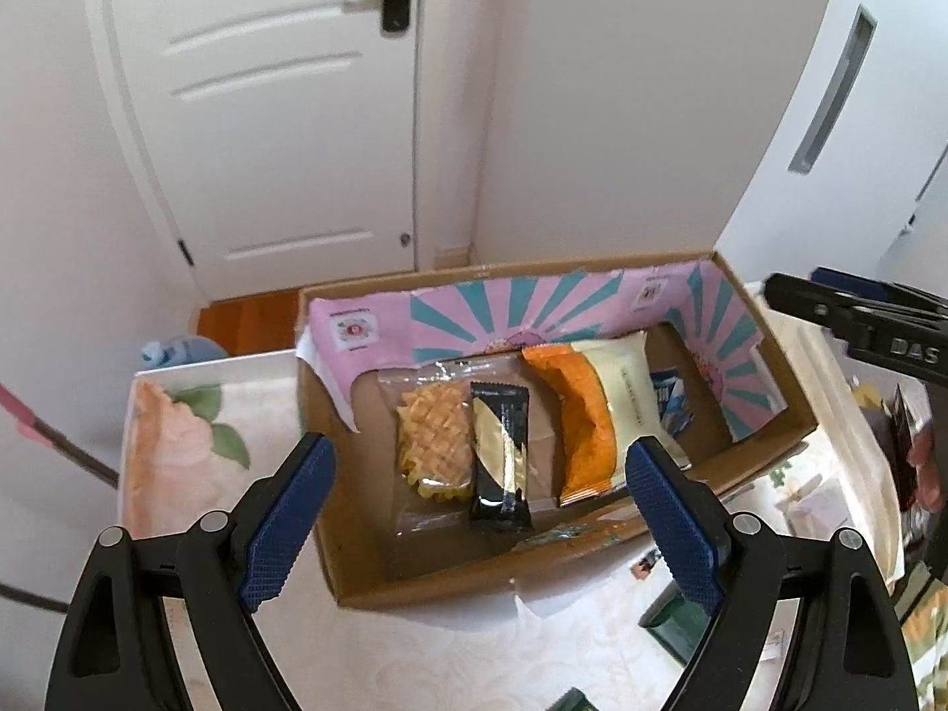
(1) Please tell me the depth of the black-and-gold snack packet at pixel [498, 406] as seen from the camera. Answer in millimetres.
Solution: roughly 261 millimetres
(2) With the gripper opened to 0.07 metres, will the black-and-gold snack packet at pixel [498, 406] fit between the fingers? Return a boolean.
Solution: true
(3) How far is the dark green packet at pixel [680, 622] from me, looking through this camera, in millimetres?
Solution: roughly 208 millimetres
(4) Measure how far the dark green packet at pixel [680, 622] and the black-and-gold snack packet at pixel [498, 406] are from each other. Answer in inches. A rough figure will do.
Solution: roughly 8 inches
